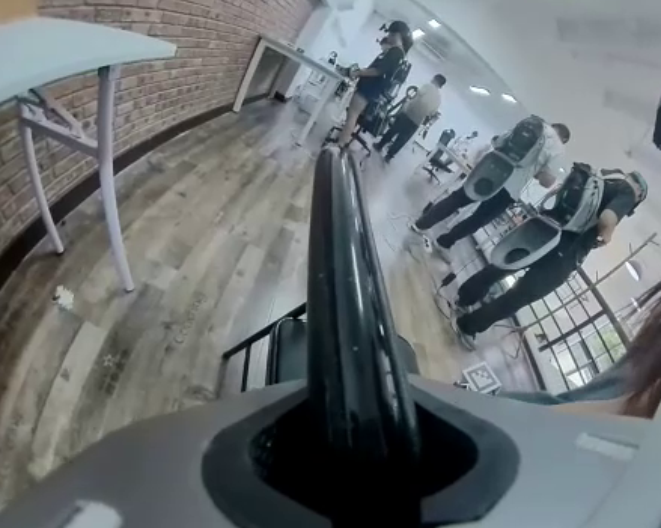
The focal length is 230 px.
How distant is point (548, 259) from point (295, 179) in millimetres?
1805

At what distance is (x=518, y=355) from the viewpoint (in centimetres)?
177.4

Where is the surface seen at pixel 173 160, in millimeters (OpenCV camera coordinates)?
(-919, -596, 1142)

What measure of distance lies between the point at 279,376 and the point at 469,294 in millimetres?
1627

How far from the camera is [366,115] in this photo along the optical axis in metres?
2.18

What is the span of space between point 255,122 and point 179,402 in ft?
7.45

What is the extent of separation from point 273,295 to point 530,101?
4344 millimetres

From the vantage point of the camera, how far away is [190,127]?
54.56 inches

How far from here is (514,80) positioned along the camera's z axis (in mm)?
2123

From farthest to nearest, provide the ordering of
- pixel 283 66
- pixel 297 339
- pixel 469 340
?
pixel 283 66 > pixel 469 340 > pixel 297 339

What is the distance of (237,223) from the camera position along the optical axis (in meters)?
1.11

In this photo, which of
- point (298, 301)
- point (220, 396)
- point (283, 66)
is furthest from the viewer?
point (283, 66)

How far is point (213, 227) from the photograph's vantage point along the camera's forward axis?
40.12 inches

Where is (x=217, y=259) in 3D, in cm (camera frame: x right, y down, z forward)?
(-48.1, -1.9, 93.2)

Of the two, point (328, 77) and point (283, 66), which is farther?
point (283, 66)

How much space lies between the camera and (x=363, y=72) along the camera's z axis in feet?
5.85

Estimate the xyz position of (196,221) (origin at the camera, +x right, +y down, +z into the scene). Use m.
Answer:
(-0.624, -0.194, 0.988)

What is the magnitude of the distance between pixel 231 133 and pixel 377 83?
1.44 m

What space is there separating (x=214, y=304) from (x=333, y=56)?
5338mm

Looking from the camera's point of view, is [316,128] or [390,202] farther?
[316,128]

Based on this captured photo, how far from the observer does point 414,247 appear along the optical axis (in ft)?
6.39

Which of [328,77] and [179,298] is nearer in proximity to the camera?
[179,298]

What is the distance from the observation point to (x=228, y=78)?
146.0 centimetres
